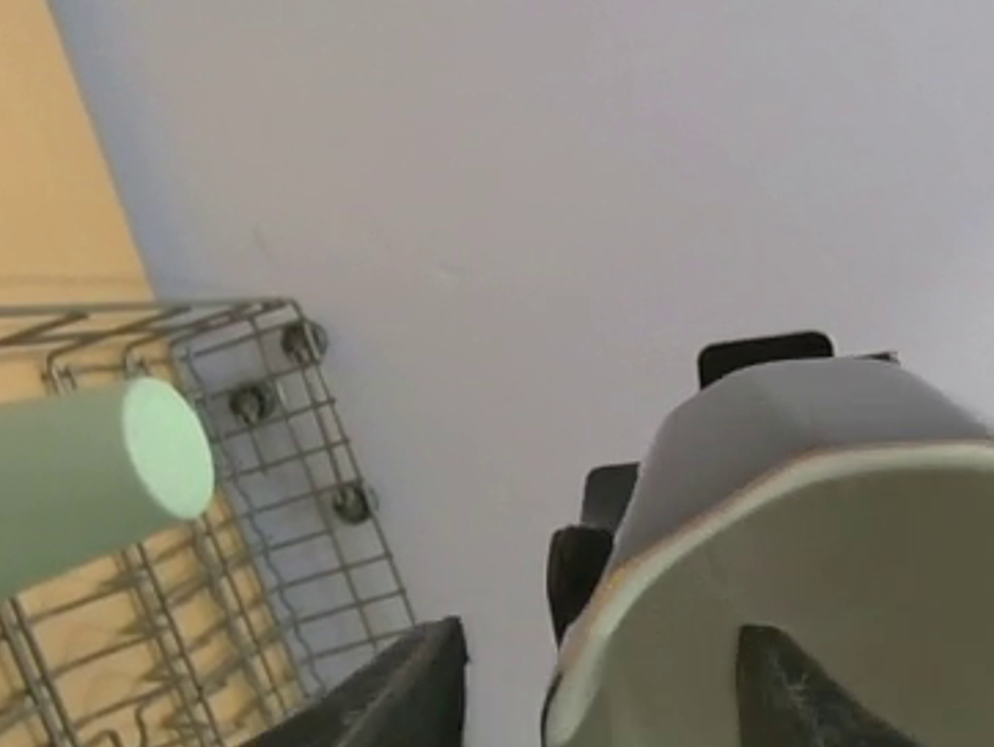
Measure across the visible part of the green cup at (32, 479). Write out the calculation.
Real span ≈ 6.9 cm
Edges: (8, 405), (64, 572)
Span in pixels = √((64 − 8)² + (572 − 405)²) = 176 px
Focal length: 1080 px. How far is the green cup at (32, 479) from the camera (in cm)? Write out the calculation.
Distance from the camera = focal length × real span ÷ span in pixels = 1080 × 6.9 ÷ 176 = 42.3 cm
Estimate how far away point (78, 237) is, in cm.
66.3
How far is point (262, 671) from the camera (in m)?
0.727
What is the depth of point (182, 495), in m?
0.430
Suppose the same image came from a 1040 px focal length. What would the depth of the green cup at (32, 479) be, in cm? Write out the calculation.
Distance from the camera = focal length × real span ÷ span in pixels = 1040 × 6.9 ÷ 176 = 40.8 cm
